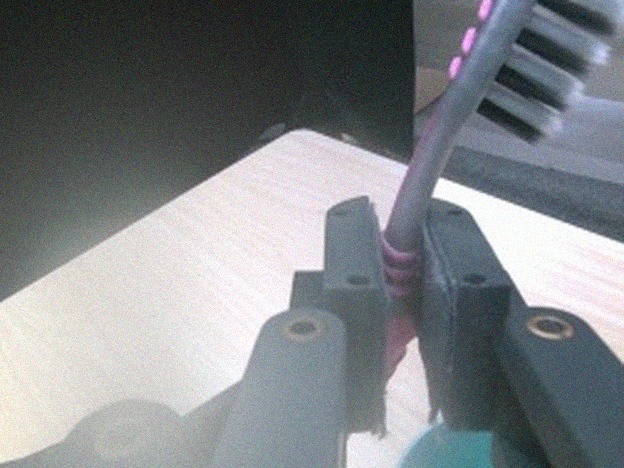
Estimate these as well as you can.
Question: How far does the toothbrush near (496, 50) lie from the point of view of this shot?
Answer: About 7.7cm.

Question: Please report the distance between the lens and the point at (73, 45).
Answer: About 106.0cm from the camera.

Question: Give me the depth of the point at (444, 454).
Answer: Depth: 24.0cm.

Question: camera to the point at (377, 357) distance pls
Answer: Around 8.0cm.

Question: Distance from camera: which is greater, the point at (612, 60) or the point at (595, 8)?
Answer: The point at (612, 60) is farther.

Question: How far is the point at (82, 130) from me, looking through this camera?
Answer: I'd say 112.7cm.

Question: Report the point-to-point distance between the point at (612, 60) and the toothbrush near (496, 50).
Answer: Approximately 152.4cm.

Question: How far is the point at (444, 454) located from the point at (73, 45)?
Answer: Approximately 107.8cm.

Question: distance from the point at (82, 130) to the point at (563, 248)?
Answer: ~99.3cm

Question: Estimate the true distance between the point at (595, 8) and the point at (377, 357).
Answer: I'd say 6.0cm.

